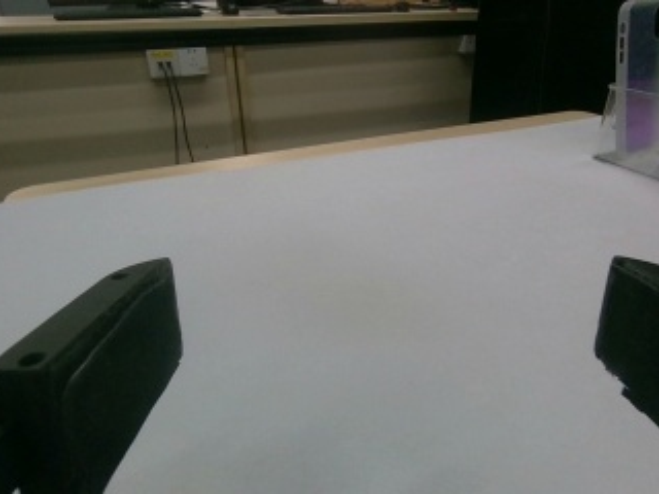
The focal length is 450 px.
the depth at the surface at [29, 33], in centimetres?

115.6

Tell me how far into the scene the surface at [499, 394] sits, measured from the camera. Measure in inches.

7.8

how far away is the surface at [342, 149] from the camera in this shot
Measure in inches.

21.7

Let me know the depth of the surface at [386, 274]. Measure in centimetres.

28.0

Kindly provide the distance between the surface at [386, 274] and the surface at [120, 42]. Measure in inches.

50.7

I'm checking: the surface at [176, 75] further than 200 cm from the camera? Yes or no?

no

